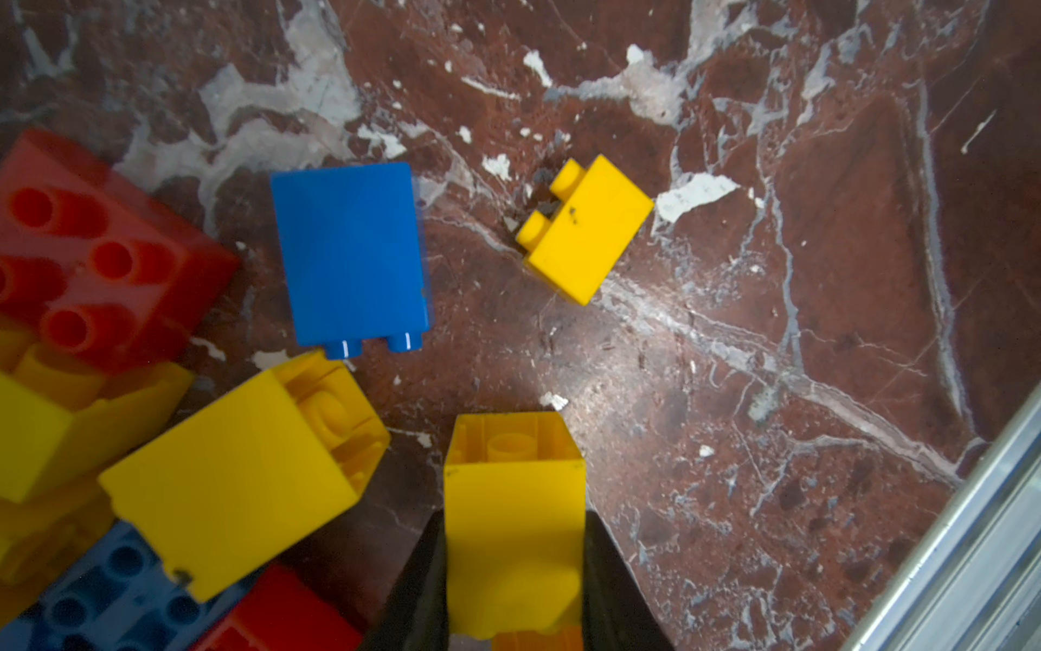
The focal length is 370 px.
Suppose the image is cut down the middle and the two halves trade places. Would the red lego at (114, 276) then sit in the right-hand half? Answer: yes
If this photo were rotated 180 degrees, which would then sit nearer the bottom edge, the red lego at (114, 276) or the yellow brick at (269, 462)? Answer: the red lego
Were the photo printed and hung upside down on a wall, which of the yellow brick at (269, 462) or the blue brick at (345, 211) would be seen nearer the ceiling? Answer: the yellow brick
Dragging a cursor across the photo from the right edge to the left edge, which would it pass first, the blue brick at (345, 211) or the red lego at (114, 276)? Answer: the blue brick
